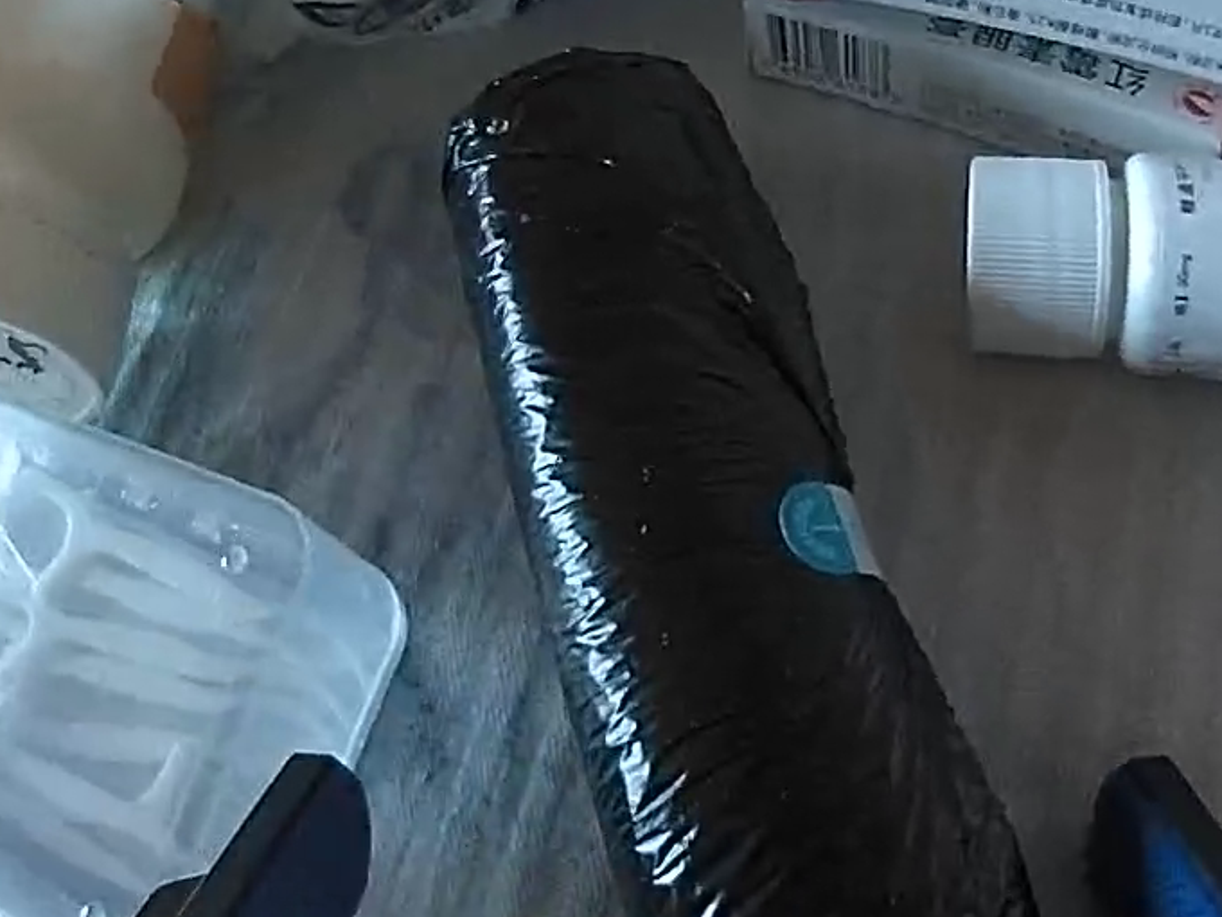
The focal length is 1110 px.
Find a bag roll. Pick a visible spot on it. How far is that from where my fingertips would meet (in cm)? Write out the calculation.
Where the fingertips would meet: at (732, 758), depth ~ 13.1 cm
Bag roll: at (771, 678), depth ~ 9.4 cm
Forward = object depth - fingertip depth = 9.4 - 13.1 = -3.7 cm
Right of the fingertips ~ 0.3 cm
Down from the fingertips ~ -1.7 cm
Straight-line distance = sqrt(forward**2 + right**2 + down**2) = sqrt((-3.7)**2 + 0.3**2 + (-1.7)**2) = 4.1 cm
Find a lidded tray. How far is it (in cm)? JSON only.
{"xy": [70, 660], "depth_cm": 13.4}
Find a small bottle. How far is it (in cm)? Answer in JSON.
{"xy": [1176, 274], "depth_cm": 11.9}
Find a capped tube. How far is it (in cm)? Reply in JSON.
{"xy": [35, 139], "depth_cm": 12.6}
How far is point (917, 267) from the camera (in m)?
0.15
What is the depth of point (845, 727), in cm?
9.2
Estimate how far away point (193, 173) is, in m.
0.17
